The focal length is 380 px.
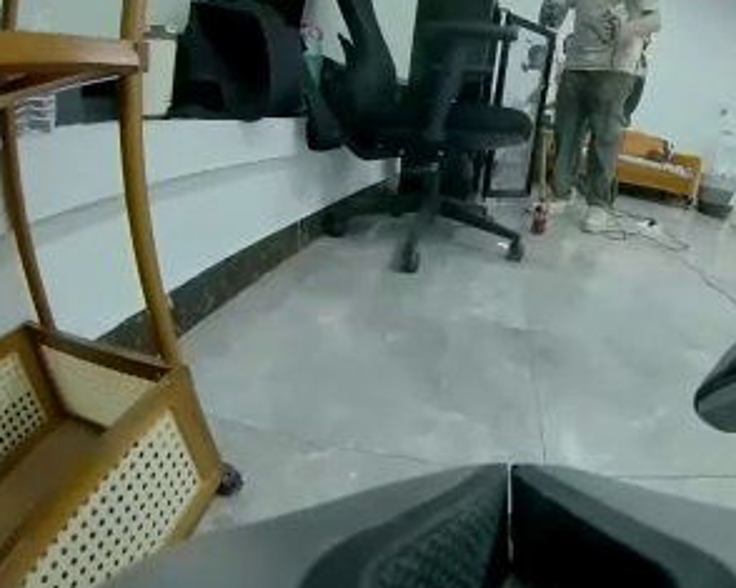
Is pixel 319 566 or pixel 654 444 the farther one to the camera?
pixel 654 444

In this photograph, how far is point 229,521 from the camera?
0.426m

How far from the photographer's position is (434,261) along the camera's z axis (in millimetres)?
1172

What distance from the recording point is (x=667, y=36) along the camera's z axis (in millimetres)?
2423

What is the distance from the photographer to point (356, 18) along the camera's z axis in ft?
2.997

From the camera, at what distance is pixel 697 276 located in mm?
1104

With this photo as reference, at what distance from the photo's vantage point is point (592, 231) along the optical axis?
1.603 metres

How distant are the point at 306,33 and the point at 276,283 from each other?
755 millimetres

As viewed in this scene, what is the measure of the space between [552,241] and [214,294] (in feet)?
4.065

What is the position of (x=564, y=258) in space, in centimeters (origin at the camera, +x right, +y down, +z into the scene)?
(69.9, -12.6, 122.4)

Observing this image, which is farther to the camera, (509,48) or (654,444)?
(509,48)

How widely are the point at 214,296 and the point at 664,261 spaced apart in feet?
5.340

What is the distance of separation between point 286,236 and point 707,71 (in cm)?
427.5

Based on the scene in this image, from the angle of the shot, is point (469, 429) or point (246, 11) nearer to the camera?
point (469, 429)

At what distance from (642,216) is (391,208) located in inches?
74.32

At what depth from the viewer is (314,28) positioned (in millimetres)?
1055

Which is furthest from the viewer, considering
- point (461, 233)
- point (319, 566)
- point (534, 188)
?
point (534, 188)

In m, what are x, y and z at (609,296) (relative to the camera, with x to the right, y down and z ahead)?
(0.694, 0.013, 0.941)

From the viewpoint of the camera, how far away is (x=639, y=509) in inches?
2.37

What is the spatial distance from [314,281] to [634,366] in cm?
80.3

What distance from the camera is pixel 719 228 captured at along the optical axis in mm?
2029

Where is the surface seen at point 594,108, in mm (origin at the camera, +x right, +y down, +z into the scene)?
(1060, -937, 1491)

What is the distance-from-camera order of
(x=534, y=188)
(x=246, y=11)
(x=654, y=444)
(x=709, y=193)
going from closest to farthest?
(x=654, y=444) < (x=246, y=11) < (x=534, y=188) < (x=709, y=193)
